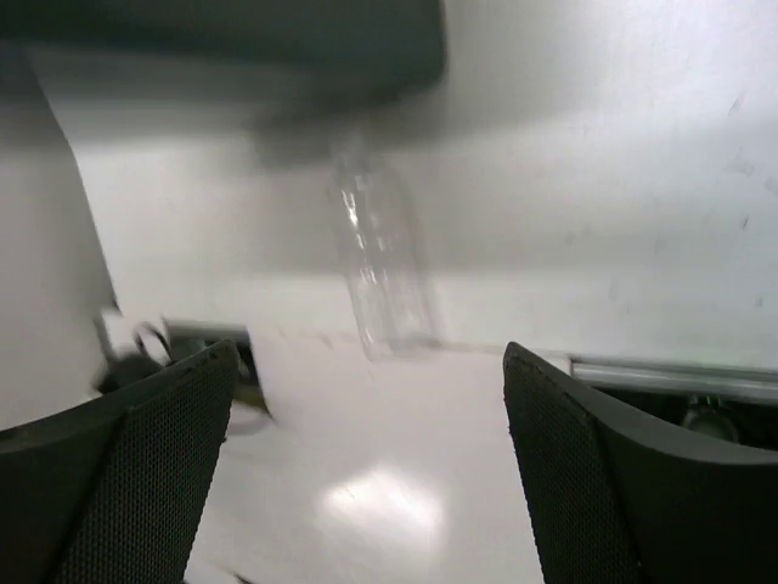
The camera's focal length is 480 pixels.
**how long the bottle is?
[A] 0.147m
[B] 0.342m
[C] 0.224m**
C

